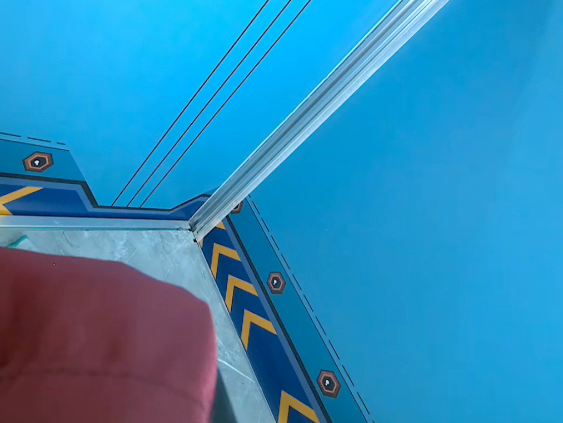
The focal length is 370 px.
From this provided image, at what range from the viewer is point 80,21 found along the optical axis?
1.250ft

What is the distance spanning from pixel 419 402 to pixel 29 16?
0.763 m

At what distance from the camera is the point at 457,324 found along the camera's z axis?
26.29 inches

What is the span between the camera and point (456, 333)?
66.9 cm

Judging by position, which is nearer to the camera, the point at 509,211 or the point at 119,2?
the point at 119,2

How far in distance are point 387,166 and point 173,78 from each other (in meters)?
0.412

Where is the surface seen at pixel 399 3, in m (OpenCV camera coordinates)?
(0.201, -0.346, 0.690)

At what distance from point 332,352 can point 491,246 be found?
0.320 metres

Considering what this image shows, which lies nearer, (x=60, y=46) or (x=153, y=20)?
(x=60, y=46)

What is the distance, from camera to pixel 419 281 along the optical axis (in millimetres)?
698

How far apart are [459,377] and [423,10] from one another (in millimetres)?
557

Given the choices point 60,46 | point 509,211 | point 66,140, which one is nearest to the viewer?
point 60,46

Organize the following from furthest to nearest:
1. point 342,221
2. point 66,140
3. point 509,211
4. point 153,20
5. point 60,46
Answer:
1. point 342,221
2. point 509,211
3. point 66,140
4. point 153,20
5. point 60,46

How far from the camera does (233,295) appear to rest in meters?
0.900

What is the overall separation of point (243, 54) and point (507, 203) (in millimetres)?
444

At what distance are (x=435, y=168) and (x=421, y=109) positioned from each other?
0.326 feet

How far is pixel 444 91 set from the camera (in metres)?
0.686

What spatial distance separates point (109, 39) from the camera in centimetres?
42.0

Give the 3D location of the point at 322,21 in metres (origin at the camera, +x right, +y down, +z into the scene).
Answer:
(0.063, -0.294, 0.622)

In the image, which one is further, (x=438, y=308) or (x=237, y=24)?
(x=438, y=308)

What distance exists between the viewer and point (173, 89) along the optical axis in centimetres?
55.2

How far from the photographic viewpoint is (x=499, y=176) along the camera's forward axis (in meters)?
0.645

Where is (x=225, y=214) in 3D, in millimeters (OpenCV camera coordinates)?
(-144, 4, 913)
